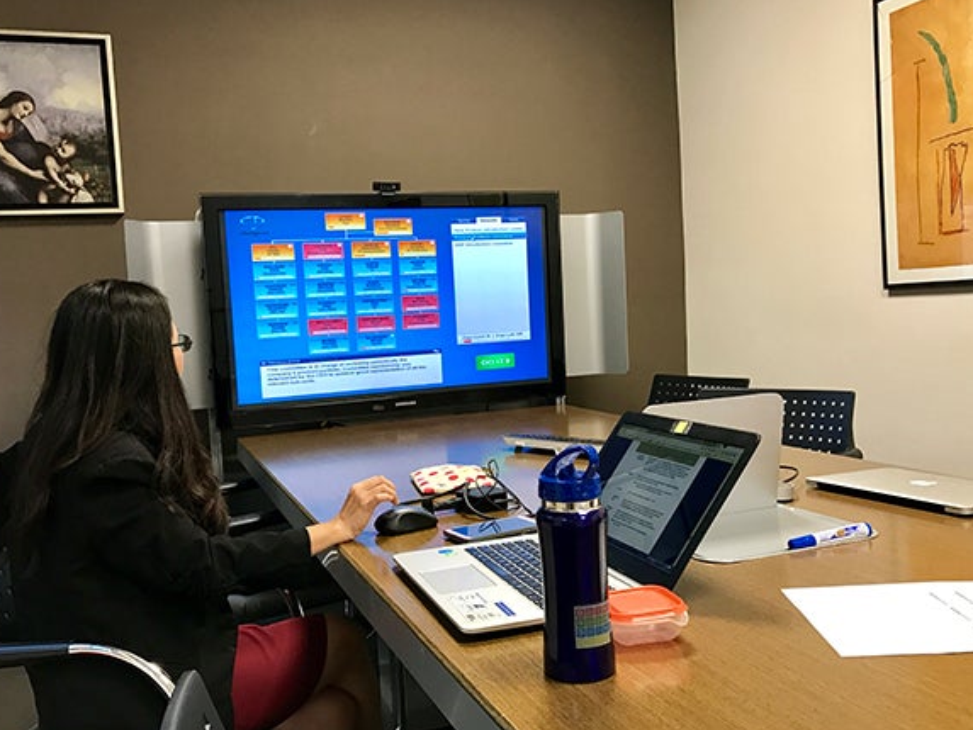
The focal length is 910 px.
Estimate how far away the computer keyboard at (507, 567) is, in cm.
122.8
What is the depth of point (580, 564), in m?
0.866
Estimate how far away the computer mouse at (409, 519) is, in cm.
152.4
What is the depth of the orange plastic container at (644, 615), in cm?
98.0
